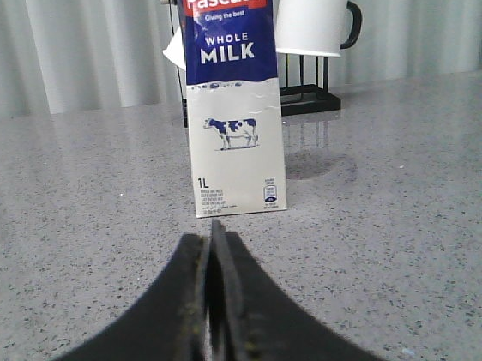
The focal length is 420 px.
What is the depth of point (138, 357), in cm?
6.0
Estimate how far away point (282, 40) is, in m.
0.551
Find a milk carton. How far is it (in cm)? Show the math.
Position in the image: (225, 11)
Edge pixels: (187, 97), (278, 88)
Size in pixels = √((278 - 187)² + (97 - 88)²) = 91 px
Real size ≈ 6.5 cm
Depth = focal length · real size / size in pixels = 420 · 6.5 / 91 = 30.0 cm
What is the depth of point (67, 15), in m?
0.729
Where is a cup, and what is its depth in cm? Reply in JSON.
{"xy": [311, 9], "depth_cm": 52.4}
